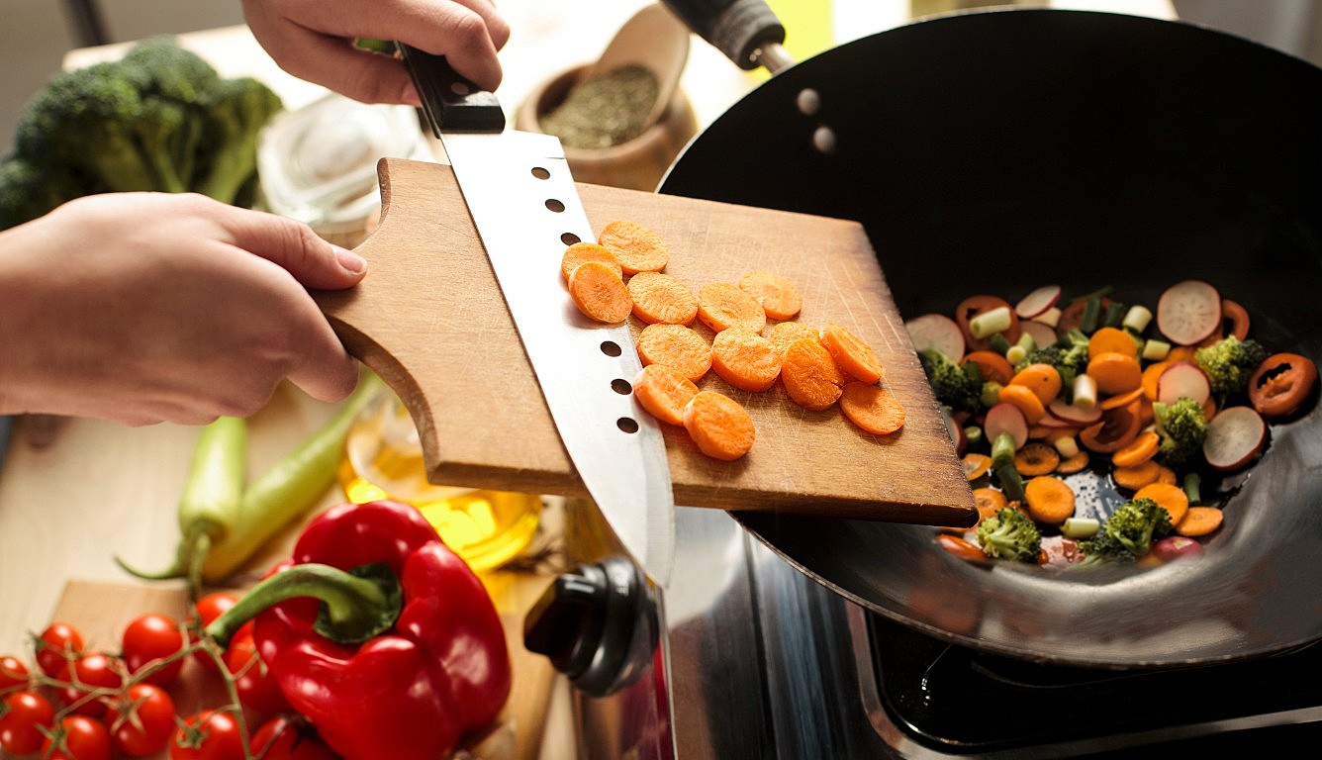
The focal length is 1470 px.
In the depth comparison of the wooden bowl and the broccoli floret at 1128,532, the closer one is the broccoli floret.
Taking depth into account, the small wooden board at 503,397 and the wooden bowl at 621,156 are 31.9 centimeters apart.
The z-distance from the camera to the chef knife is 57.3 centimeters.
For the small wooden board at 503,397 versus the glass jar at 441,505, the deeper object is the glass jar.
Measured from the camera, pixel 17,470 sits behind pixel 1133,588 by 20.6 centimeters.
